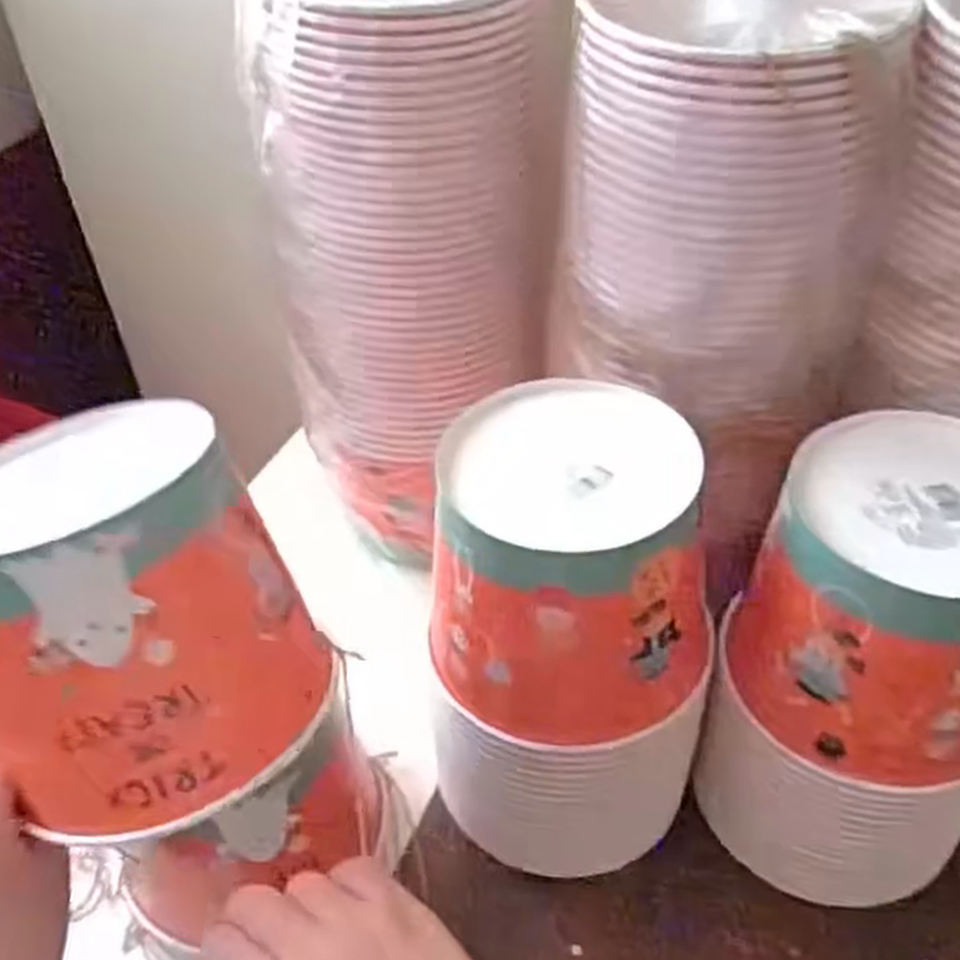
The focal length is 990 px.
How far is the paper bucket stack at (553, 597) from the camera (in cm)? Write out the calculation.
Edges: (572, 377), (572, 879)
Real size ~ 29.1 cm
Apparent size = 879 - 377 = 502 px
Distance = focal length * real size / apparent size = 990 * 29.1 / 502 = 57.4 cm
